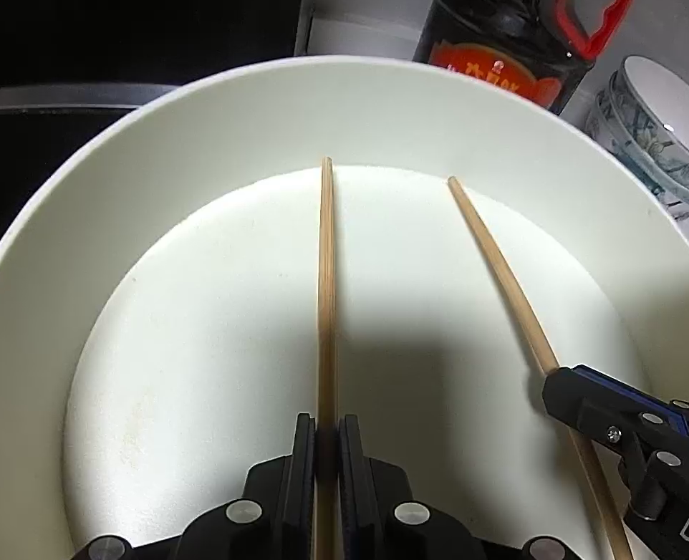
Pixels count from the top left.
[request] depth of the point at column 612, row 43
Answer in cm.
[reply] About 26.2 centimeters.
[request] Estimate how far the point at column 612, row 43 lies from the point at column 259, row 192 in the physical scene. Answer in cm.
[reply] About 29.8 centimeters.
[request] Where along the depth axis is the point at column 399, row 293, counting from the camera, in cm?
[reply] About 17.8 centimeters.
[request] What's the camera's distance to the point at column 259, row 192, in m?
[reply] About 0.190 meters.
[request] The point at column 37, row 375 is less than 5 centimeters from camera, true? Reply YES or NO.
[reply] NO.
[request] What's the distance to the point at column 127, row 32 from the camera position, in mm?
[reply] About 213 millimeters.
